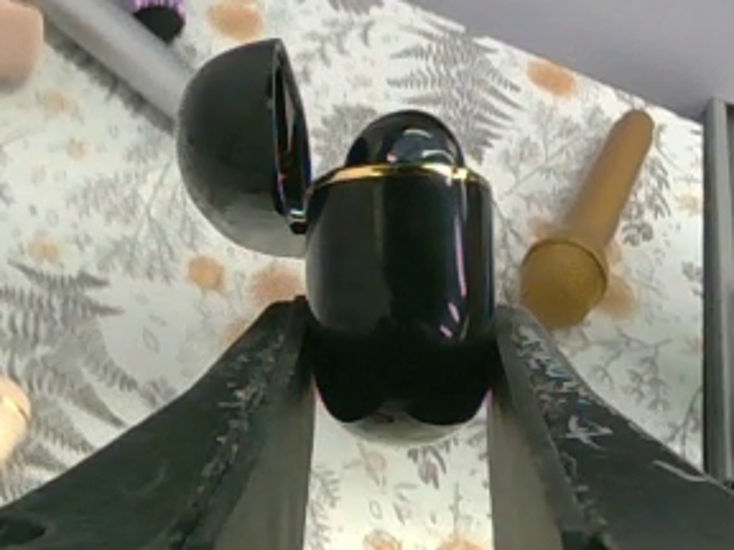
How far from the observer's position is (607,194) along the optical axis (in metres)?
0.672

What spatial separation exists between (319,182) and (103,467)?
0.153 ft

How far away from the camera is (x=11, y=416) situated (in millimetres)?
458

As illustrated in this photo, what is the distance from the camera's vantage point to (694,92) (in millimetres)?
859

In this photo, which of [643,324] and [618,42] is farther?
[618,42]

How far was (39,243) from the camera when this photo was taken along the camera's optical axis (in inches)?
21.79

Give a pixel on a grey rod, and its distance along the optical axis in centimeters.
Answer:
(70,11), 64.5 centimeters

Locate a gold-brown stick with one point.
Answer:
(582,227)

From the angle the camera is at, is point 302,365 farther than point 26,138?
No

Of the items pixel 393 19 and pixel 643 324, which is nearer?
pixel 643 324

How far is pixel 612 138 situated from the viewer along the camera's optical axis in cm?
72.8

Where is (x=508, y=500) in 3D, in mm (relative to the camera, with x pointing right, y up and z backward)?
(15, -23, -116)

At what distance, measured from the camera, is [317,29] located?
0.757 metres

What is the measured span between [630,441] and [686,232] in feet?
2.152

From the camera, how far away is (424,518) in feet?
1.668

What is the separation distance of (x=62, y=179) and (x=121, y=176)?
0.031m

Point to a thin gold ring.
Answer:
[393, 169]

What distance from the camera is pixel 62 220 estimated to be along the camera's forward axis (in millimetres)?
567

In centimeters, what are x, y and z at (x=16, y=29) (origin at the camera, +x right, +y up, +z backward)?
(-19.3, 13.7, -60.5)

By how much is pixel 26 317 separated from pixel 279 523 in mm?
436
